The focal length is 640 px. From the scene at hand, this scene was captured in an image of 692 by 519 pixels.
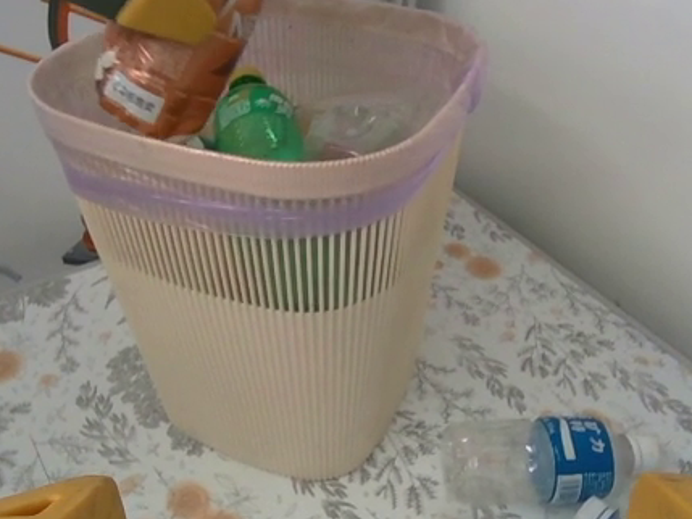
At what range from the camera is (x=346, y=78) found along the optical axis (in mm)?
528

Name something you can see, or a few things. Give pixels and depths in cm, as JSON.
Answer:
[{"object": "blue-labelled bottle", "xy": [549, 458], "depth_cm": 45.6}, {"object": "bin", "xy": [275, 326], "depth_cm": 38.8}]

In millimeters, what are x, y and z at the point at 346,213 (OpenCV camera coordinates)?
(0, -24, 335)

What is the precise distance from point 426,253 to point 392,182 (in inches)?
3.53

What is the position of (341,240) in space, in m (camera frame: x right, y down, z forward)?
(-0.002, -0.010, 0.348)

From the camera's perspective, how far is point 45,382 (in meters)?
0.58

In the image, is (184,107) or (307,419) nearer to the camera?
(184,107)

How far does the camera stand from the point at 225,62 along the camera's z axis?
0.32 metres

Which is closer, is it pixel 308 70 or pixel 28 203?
pixel 308 70

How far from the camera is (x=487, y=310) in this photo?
2.153ft

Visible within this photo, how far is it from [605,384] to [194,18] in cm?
48.0

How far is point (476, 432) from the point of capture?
50.0 centimetres

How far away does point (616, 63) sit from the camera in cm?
62.6

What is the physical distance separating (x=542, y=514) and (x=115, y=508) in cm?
45.7

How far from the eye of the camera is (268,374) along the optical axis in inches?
16.55

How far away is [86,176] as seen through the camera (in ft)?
1.18

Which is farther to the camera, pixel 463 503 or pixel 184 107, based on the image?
pixel 463 503

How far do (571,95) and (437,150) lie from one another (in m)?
0.42
